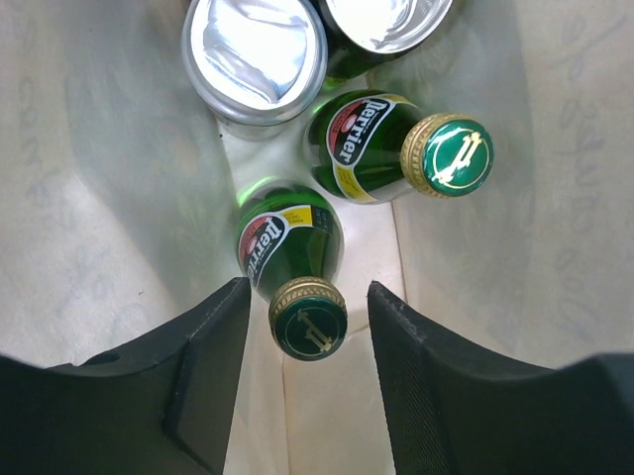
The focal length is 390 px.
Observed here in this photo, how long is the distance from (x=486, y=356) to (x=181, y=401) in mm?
61

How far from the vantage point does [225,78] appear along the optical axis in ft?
0.474

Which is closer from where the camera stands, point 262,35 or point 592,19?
point 592,19

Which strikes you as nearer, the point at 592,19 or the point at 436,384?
the point at 436,384

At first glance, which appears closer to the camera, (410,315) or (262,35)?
(410,315)

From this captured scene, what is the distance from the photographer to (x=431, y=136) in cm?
12.3

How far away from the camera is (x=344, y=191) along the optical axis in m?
0.206

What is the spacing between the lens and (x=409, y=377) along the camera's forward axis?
0.085 m

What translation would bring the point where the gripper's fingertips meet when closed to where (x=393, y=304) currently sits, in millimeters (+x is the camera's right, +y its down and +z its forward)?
(26, 1, -34)

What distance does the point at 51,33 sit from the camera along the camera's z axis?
4.75 inches

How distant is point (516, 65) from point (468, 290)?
12.7 centimetres

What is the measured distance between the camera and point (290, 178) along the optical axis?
30.2 centimetres

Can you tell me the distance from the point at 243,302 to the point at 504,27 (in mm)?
147

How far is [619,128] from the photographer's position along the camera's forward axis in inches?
4.61

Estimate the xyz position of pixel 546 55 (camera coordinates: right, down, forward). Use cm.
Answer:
(8.4, -6.6, 13.7)

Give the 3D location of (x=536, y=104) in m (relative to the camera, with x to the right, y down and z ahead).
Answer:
(0.088, -0.053, 0.148)

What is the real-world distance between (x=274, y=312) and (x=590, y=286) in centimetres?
11.5

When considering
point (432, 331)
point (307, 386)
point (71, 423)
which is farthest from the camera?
point (307, 386)

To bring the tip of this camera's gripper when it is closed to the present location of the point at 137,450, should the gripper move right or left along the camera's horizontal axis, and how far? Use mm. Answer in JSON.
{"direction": "left", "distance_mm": 26}

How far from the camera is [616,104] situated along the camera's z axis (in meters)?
0.116

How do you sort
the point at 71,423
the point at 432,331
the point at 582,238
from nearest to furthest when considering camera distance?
the point at 71,423 → the point at 432,331 → the point at 582,238

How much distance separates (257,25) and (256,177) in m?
0.161

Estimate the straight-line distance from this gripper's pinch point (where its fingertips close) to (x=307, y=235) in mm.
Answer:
34

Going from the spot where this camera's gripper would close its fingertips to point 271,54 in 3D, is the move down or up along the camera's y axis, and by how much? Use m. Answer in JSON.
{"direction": "up", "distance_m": 0.088}

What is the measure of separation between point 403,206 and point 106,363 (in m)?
0.258

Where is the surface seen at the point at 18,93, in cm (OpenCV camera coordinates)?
(-8.1, -4.1, 10.7)

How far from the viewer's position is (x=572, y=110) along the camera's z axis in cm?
13.3
